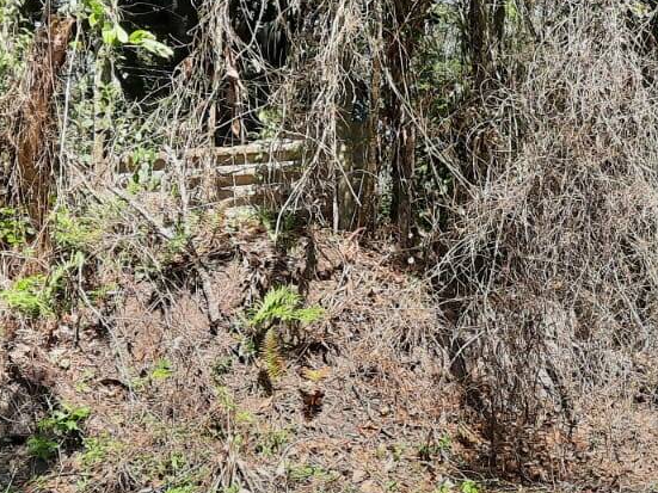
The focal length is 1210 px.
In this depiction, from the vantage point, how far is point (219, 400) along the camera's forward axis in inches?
241

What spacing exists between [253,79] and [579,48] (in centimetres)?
221

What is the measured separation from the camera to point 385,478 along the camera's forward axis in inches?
229

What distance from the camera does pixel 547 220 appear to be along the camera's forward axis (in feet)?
18.0

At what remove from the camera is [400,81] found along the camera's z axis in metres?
6.95

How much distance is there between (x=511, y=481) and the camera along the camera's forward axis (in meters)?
5.65

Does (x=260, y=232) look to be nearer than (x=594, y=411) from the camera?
No

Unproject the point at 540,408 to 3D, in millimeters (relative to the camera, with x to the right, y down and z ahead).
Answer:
(993, 767, 5635)

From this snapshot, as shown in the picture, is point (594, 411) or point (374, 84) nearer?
point (594, 411)

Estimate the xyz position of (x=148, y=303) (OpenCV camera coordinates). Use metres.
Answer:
(-0.94, 0.30, 6.74)

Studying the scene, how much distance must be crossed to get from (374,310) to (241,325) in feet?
2.34

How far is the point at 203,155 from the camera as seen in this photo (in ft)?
22.5

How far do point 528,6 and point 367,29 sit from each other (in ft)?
3.47

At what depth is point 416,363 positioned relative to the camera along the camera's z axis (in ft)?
21.0

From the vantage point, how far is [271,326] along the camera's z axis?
6429 millimetres

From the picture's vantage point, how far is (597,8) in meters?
5.72

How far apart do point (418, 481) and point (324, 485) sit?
1.46 feet

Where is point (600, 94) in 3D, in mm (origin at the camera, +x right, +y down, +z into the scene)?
(1263, -709, 5520)

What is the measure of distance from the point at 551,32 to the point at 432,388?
75.6 inches

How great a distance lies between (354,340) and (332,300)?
286 mm

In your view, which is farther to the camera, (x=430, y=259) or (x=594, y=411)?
(x=430, y=259)
